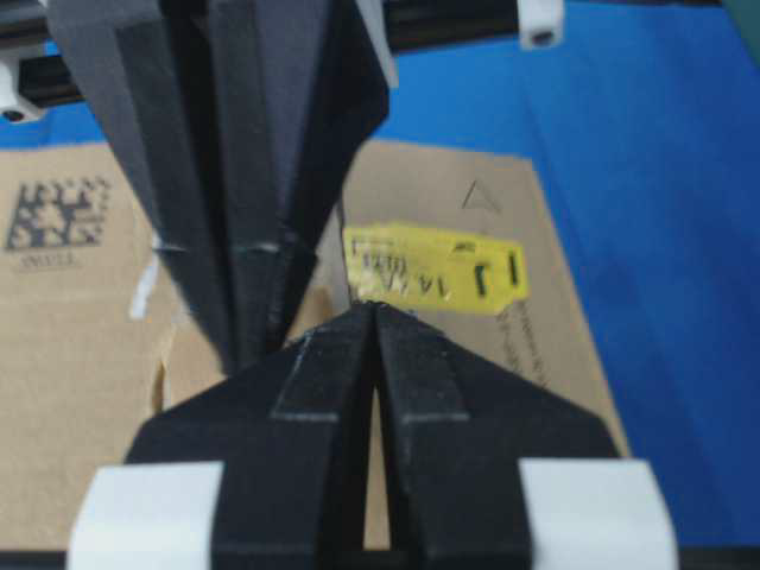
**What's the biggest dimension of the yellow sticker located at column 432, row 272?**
It measures roughly 6.1 centimetres.

